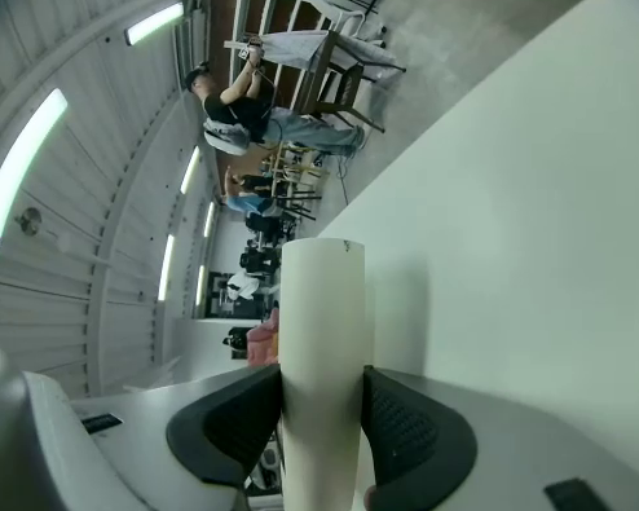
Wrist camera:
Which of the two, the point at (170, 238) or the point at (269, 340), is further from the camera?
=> the point at (170, 238)
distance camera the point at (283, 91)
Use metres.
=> about 3.27 metres
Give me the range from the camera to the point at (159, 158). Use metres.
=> about 2.79 metres
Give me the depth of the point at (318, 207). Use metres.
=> about 2.75 metres
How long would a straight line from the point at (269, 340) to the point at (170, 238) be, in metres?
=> about 2.66 metres
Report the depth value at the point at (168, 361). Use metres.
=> about 3.37 metres
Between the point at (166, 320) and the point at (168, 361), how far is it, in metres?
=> about 0.95 metres
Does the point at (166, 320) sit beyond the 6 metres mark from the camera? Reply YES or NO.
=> NO
